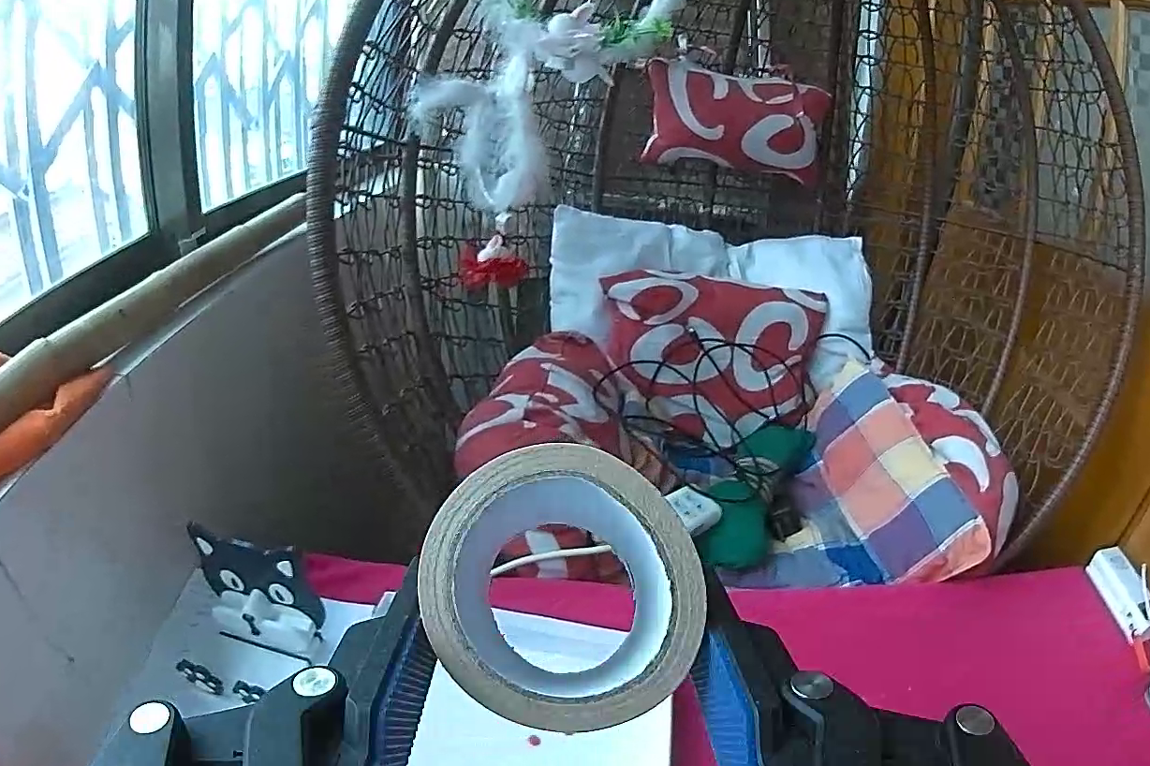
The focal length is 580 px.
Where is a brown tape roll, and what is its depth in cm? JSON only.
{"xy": [464, 631], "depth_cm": 8.9}
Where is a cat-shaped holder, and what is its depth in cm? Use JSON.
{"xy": [254, 584], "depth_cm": 42.7}
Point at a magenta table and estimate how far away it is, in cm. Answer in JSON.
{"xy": [942, 669], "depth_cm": 45.7}
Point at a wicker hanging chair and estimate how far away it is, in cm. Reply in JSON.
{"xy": [755, 200], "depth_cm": 95.6}
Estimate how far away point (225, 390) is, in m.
0.54
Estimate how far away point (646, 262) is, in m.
0.90
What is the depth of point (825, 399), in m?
0.81
